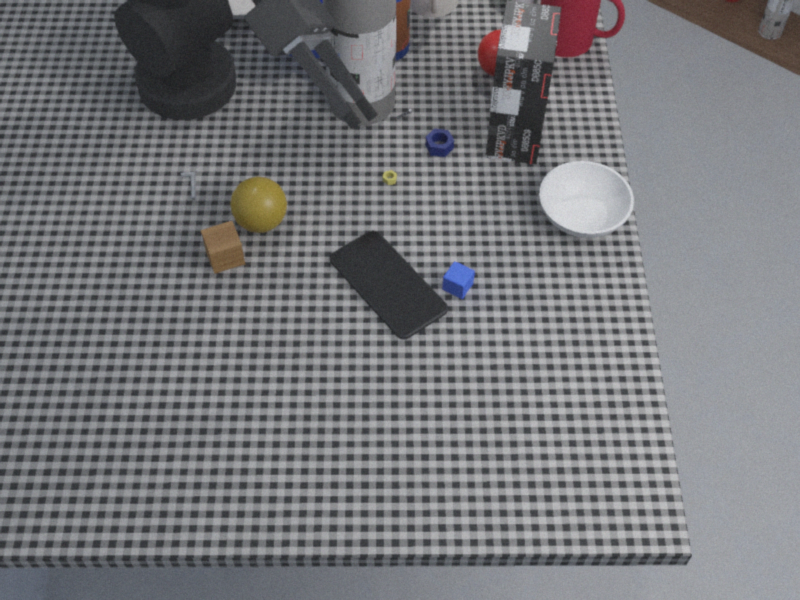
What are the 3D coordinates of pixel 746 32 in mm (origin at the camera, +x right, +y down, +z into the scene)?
(800, -618, 2503)

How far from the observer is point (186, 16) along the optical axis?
4.297ft

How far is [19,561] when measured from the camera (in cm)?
108.3

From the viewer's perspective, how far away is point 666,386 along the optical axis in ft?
6.48

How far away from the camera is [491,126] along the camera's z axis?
52.41 inches

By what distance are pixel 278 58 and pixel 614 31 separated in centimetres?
45.5

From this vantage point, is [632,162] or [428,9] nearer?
[428,9]

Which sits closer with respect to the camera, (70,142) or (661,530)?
(661,530)

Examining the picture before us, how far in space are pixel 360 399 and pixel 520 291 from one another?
23.3 centimetres

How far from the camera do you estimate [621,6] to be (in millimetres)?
1422

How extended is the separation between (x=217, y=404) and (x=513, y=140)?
490 mm

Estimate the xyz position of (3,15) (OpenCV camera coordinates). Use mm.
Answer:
(-557, -399, 1522)

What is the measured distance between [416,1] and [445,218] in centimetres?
37.2

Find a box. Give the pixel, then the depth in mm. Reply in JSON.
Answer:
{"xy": [522, 81], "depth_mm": 1262}

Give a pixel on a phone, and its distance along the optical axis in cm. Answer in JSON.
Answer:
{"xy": [388, 284], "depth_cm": 125.7}

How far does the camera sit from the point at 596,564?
3.616ft

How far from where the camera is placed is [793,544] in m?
1.81

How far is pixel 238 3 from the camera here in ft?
5.04

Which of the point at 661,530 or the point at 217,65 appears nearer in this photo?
the point at 661,530
